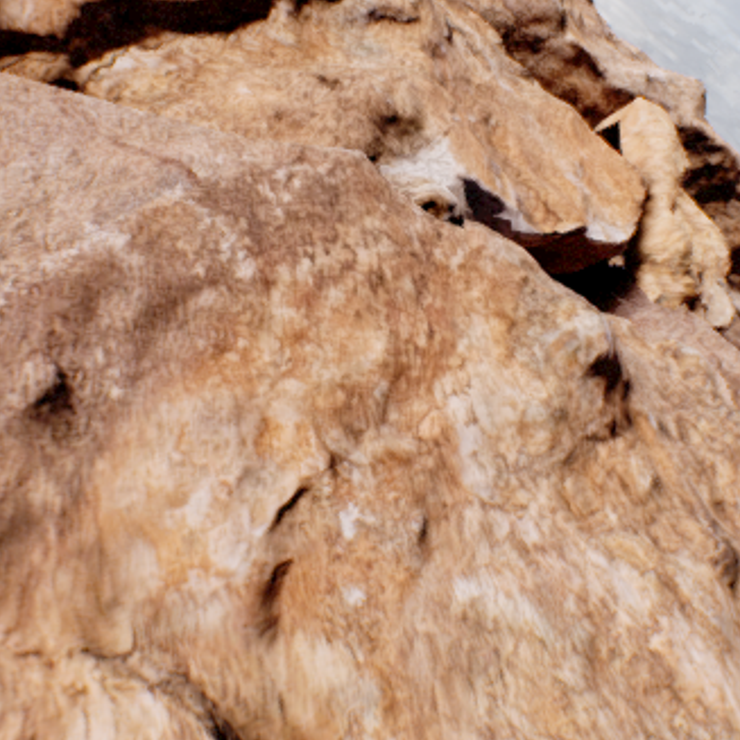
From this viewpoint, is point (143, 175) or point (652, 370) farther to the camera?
point (652, 370)

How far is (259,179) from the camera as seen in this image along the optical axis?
2148cm

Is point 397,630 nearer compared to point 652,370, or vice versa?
point 397,630

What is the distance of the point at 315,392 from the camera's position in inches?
798

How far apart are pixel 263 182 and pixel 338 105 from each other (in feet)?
24.9

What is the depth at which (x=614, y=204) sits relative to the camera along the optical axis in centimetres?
4312

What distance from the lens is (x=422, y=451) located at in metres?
22.2

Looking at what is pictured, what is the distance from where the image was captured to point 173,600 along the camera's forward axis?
16.2 meters

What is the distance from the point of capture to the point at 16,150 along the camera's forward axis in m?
20.0

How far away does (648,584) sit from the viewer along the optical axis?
24.0 metres

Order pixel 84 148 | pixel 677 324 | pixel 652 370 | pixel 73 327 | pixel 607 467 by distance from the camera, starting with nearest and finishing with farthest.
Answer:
pixel 73 327 < pixel 84 148 < pixel 607 467 < pixel 652 370 < pixel 677 324

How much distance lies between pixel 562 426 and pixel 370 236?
9.52 metres

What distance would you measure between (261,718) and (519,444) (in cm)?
1210

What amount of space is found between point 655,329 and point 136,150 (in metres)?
35.1

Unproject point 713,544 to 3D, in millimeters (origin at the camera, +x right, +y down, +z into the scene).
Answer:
(12491, 6045, 27194)

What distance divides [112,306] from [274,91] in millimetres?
14781

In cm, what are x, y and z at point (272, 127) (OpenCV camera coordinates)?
(-362, -910, 2605)

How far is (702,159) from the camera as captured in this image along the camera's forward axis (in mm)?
59693

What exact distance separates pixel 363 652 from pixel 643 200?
121 feet

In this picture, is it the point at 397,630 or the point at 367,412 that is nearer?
the point at 397,630

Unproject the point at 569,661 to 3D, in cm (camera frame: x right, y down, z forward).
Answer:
(528, 738, 2051)

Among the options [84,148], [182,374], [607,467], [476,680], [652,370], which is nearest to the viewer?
[182,374]

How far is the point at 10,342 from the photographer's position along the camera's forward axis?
614 inches
